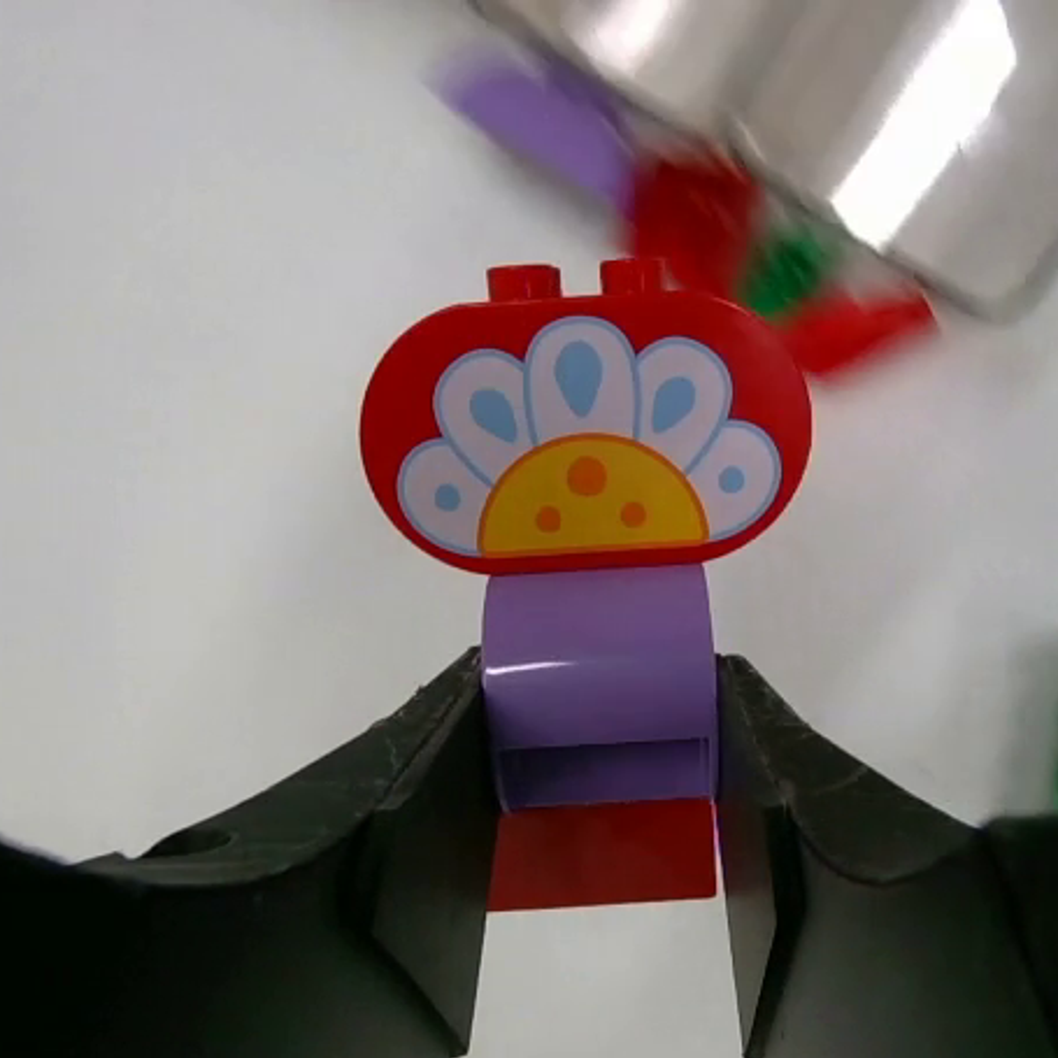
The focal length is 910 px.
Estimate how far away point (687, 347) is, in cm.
12.3
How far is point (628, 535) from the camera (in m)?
0.132
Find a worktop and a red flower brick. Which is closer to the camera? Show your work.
Worktop: pixel (170, 349), depth: about 34.9 cm
Red flower brick: pixel (584, 442), depth: about 12.7 cm
Depths: 12.7 < 34.9
Answer: red flower brick
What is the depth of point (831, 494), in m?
0.268
